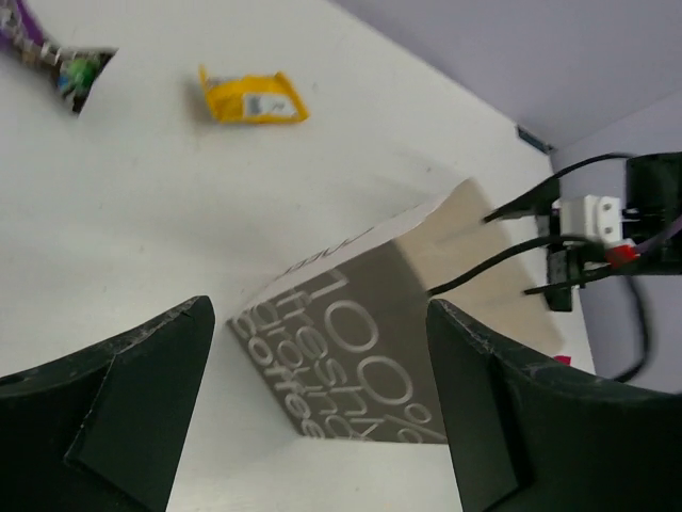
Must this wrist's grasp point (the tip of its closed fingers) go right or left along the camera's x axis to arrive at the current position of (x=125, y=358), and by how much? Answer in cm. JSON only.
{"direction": "left", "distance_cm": 3.9}

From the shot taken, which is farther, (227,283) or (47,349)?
(227,283)

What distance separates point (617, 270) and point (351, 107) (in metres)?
0.368

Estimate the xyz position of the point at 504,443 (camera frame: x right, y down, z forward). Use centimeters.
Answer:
(3.3, 3.5, 8.0)

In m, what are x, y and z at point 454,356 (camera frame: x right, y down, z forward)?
(0.033, 0.026, 0.113)

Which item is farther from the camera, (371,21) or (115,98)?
(371,21)

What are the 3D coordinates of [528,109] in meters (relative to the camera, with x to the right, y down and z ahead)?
(0.384, -0.296, 0.816)

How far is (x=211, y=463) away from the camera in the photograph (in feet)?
1.092

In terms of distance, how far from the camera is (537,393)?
0.221 feet

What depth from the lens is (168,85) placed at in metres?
0.412

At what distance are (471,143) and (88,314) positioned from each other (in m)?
0.631

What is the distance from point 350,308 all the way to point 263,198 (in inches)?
8.79

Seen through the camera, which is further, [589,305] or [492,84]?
[589,305]

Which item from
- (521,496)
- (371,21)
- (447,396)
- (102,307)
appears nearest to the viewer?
(521,496)

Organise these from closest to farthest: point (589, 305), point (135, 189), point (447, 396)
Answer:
point (447, 396) → point (135, 189) → point (589, 305)

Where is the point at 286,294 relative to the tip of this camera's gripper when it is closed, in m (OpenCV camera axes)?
(-0.027, 0.008, 0.142)

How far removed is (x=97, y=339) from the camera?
31.3 cm

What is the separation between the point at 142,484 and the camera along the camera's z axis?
0.316 ft

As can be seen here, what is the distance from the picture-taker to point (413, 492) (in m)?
0.436

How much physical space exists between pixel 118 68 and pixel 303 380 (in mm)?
331

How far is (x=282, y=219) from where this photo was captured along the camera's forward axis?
44.4 cm

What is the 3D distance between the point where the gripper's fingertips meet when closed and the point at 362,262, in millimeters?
85

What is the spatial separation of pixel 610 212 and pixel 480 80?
1.621 feet

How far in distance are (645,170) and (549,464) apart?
0.455 m

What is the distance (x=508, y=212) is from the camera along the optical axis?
464mm

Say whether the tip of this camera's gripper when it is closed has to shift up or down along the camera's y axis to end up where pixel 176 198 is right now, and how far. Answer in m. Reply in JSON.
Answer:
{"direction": "up", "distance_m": 0.073}

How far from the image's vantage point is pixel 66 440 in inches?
2.75
